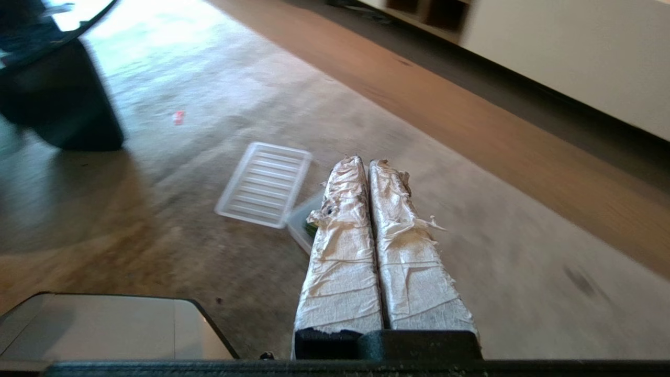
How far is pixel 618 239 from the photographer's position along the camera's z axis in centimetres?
86.7

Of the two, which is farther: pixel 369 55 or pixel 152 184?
pixel 369 55

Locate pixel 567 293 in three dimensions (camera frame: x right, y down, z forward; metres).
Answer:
(0.534, 0.236, 0.774)

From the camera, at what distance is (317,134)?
41.74 inches

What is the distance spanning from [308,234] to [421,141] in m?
0.480

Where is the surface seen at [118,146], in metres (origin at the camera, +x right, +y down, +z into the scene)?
(-0.647, -0.133, 0.991)

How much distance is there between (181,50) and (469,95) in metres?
1.121

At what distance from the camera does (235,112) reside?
1112mm

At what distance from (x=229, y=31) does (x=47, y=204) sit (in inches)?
37.21

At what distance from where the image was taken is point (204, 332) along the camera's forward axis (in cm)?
47.4

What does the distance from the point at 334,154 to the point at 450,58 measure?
0.719m

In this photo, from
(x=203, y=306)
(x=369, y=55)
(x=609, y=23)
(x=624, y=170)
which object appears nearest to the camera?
(x=203, y=306)

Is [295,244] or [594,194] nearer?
[295,244]

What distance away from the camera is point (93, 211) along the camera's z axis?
0.875m

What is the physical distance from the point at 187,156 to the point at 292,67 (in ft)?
1.760

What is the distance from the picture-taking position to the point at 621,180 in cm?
98.7

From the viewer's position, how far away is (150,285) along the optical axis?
763 millimetres

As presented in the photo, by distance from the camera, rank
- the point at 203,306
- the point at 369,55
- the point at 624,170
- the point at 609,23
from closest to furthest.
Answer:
the point at 203,306 < the point at 609,23 < the point at 624,170 < the point at 369,55

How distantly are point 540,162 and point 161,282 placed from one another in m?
1.094

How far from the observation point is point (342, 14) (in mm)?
1541

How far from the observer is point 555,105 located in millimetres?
1188

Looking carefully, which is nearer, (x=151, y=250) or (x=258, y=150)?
(x=151, y=250)

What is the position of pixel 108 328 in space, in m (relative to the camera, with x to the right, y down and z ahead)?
(-0.319, 0.190, 0.466)
